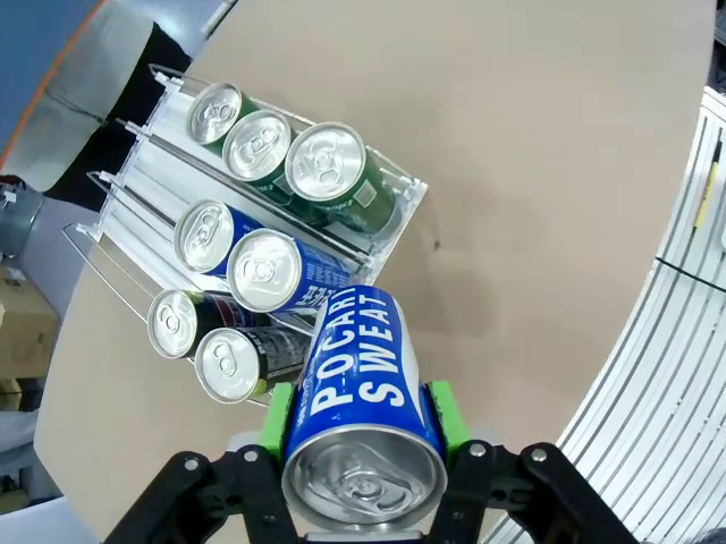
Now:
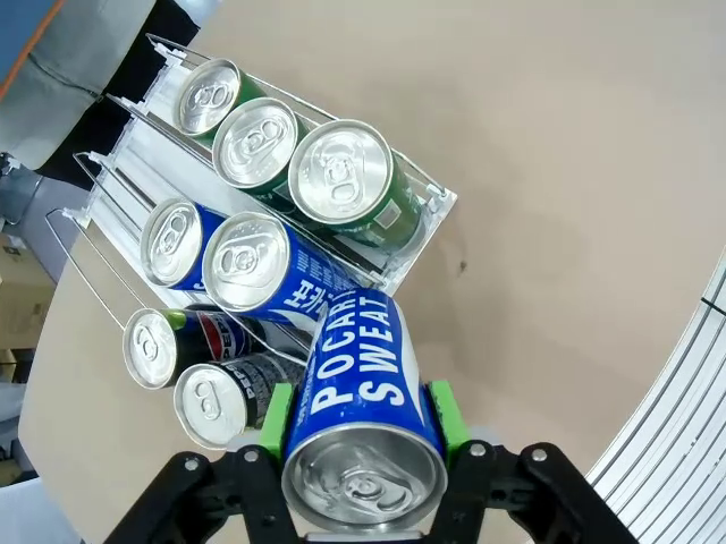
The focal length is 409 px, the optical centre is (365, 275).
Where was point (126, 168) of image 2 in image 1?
[134, 185]
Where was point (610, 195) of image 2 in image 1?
[562, 174]
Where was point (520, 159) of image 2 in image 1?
[479, 150]
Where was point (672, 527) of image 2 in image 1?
[667, 487]
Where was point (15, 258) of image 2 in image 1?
[16, 289]
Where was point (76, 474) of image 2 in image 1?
[94, 475]
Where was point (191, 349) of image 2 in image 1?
[207, 324]
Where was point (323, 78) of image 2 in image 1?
[308, 95]
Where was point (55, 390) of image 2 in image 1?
[72, 395]
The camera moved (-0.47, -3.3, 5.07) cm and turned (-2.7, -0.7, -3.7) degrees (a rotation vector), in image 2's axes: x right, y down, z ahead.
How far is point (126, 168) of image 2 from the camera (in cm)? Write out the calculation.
In image 1: (134, 185)
Lens distortion: too large to triangulate
Estimated depth ≈ 40.8 cm
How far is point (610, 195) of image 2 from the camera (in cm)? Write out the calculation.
In image 1: (562, 174)
Lens distortion: too large to triangulate
Estimated depth ≈ 28.2 cm
